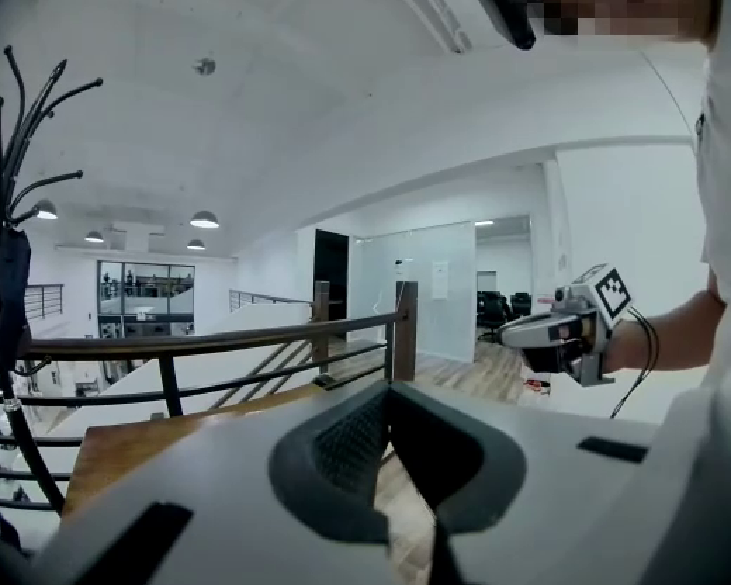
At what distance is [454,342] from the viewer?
339.6cm

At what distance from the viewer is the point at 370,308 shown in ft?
15.506

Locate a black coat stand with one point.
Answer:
(10,242)

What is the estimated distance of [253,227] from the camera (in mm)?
4400

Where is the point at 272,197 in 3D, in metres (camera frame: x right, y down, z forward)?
(-1.864, -1.843, 3.763)

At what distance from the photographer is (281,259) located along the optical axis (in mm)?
4199

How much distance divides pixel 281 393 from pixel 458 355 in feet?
10.389

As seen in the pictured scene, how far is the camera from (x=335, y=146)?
240.6 cm

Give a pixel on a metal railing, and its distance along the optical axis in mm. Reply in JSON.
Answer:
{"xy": [208, 341], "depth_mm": 770}

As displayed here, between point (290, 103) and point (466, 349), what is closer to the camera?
point (290, 103)

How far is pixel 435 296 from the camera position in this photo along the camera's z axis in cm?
365.5

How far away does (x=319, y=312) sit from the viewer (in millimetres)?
2826

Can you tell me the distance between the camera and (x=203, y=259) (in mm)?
6308

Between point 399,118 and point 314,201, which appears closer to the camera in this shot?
point 399,118

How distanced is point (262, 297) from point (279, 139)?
3.163 meters

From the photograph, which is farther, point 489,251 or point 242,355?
point 489,251

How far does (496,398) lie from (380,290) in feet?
10.044

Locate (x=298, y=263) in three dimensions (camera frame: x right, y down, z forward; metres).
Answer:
(-1.228, -0.520, 3.776)

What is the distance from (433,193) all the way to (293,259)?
293.7 cm
